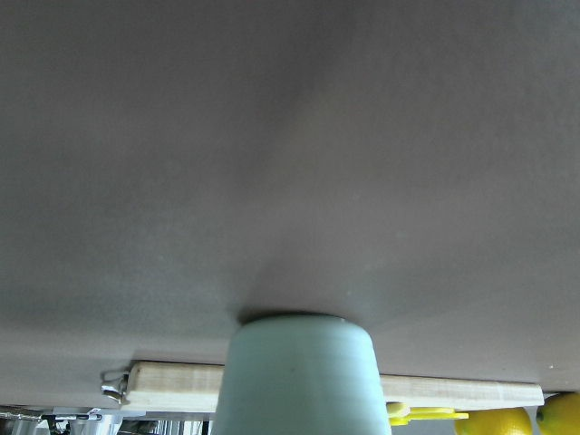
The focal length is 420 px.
The range from the camera to the surface at (372, 360) is 151 millimeters.
The real-world distance between the surface at (176, 193) and the surface at (108, 145) is approximately 16 millimeters.
The scene depth at the surface at (368, 244) is 98 millimeters.
In this image, the surface at (304, 319) is behind the surface at (108, 145) by roughly 79 millimeters.
From the lens, the surface at (176, 193) is about 78 millimeters away.
